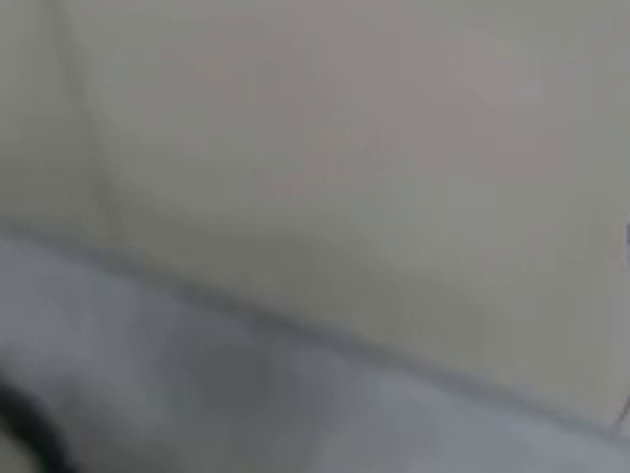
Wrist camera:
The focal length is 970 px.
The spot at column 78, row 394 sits 0.822 m from the camera.
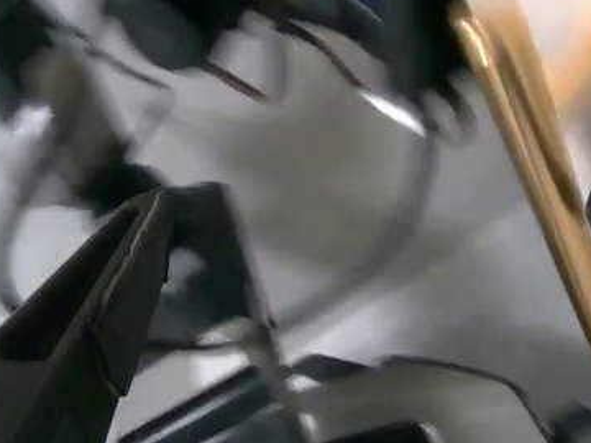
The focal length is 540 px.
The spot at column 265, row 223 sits 0.815 m from the camera.
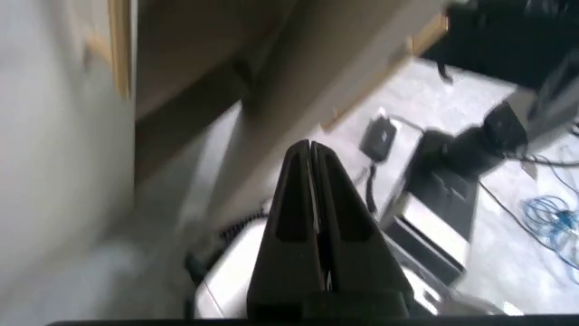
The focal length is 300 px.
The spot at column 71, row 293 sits 0.553 m from the camera.
